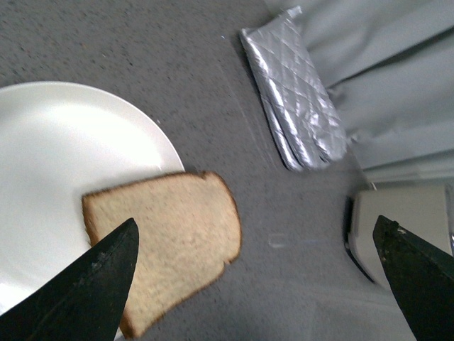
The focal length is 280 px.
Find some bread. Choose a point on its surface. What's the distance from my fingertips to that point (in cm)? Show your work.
Where the fingertips would meet: pixel (255, 226), depth ≈ 10.2 cm
Bread: pixel (185, 213), depth ≈ 25.3 cm
Forward = object depth - fingertip depth = 25.3 - 10.2 = 15.1 cm
Right of the fingertips ≈ -4.7 cm
Down from the fingertips ≈ 1.6 cm
Total distance = √(forward² + right² + down²) = √(15.1² + (-4.7)² + 1.6²) = 15.9 cm
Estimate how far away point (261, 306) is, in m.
0.353
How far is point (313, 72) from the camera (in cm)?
46.7
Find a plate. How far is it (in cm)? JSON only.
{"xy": [74, 140], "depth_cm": 21.5}
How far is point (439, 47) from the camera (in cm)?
42.4
